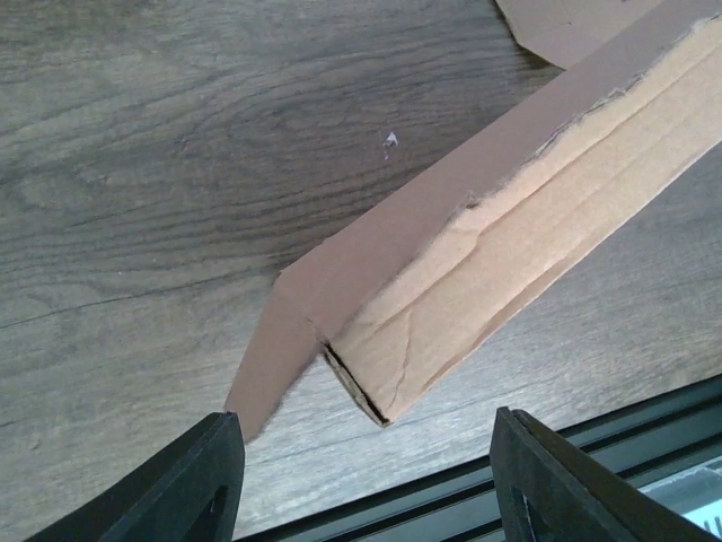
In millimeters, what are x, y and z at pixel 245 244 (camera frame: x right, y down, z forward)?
(-90, -23, 331)

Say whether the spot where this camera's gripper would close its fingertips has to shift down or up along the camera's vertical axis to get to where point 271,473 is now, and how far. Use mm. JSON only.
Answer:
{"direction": "down", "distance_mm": 108}

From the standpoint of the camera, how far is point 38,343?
301 mm

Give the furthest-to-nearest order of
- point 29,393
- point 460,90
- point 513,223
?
point 460,90, point 29,393, point 513,223

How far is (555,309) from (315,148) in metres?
0.235

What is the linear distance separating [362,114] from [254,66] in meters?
0.093

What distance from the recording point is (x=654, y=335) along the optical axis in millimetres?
376

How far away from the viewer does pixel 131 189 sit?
0.322m

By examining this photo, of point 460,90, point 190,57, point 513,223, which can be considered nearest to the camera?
point 513,223

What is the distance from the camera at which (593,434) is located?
1.173 feet

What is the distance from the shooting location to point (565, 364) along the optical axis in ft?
1.183

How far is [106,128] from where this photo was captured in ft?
1.062

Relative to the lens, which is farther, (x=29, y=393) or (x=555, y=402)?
(x=555, y=402)

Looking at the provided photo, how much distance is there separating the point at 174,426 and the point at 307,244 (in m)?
0.161

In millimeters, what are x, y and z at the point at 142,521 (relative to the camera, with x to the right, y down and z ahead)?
(-32, 35, 62)

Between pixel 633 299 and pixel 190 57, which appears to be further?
pixel 633 299

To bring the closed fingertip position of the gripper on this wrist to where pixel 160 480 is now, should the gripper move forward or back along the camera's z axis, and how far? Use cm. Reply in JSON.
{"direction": "back", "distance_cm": 2.8}

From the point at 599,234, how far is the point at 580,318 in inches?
8.69

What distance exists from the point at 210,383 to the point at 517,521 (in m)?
0.269

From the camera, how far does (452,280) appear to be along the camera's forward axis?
0.518 feet

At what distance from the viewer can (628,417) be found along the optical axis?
364 millimetres

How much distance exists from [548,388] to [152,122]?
0.372 metres

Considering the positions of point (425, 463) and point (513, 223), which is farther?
point (425, 463)

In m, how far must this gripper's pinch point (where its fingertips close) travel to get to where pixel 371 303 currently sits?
0.060

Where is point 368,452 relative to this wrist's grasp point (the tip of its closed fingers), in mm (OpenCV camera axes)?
(1, 97, 233)

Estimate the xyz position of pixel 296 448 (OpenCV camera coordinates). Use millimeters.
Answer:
(-51, 126, 321)

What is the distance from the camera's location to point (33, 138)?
0.315m
